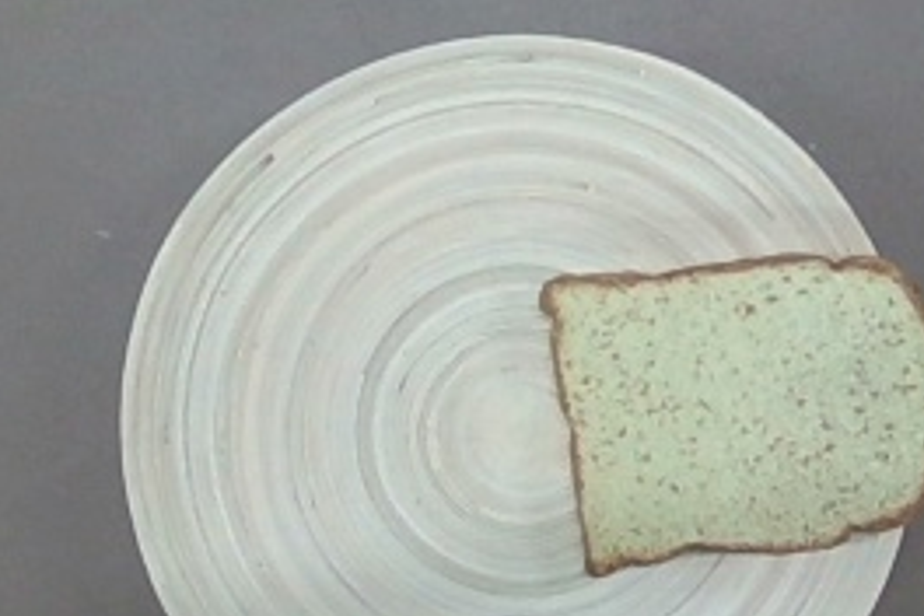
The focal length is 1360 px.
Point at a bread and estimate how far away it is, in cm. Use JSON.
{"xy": [757, 400], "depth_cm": 50.2}
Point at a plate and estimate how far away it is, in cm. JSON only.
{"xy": [344, 432], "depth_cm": 53.8}
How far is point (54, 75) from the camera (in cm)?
53.0
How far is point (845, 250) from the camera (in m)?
0.502
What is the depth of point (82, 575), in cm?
55.7
